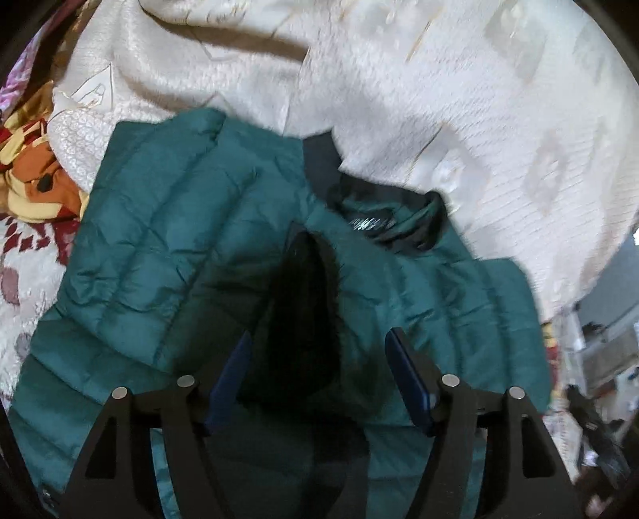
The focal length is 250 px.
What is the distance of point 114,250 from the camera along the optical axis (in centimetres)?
11.6

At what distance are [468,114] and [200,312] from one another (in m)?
0.33

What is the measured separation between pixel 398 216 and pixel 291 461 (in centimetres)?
22.9

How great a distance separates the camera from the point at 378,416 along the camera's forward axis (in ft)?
0.44

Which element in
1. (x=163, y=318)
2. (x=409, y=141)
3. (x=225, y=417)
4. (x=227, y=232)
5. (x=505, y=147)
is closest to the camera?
(x=225, y=417)

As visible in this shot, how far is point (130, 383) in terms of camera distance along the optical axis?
0.329 feet

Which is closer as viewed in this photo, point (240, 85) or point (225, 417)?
point (225, 417)

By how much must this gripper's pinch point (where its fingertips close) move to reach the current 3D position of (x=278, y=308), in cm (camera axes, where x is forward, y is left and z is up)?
(1.9, 2.5, 1.0)

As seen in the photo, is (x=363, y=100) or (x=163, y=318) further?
(x=363, y=100)

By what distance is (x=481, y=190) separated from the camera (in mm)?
260

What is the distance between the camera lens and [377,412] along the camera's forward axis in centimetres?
13.5

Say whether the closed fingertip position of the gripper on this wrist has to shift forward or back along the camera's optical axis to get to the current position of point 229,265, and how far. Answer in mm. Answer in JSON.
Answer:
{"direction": "forward", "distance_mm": 20}

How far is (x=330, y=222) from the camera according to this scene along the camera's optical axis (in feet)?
0.63

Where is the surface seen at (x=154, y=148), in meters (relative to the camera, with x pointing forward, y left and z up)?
(0.139, 0.125, 0.090)

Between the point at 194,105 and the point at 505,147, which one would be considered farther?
the point at 505,147

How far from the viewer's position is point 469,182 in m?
0.26

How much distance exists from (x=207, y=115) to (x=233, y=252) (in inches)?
5.16

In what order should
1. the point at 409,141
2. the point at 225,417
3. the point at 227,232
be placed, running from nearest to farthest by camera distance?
1. the point at 225,417
2. the point at 227,232
3. the point at 409,141

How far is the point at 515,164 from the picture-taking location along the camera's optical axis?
245 mm

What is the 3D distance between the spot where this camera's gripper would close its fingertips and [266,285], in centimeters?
4.9

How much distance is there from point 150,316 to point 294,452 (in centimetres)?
12.4

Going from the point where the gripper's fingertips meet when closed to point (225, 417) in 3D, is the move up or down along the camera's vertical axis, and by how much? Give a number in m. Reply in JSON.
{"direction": "down", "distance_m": 0.019}

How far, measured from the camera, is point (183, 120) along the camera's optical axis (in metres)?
0.16

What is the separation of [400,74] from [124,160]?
251 millimetres

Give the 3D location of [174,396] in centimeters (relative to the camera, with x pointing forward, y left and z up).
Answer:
(6.3, 4.8, -4.2)

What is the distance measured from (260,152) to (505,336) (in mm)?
265

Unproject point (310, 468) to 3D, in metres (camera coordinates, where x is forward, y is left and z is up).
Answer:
(0.120, 0.006, -0.130)
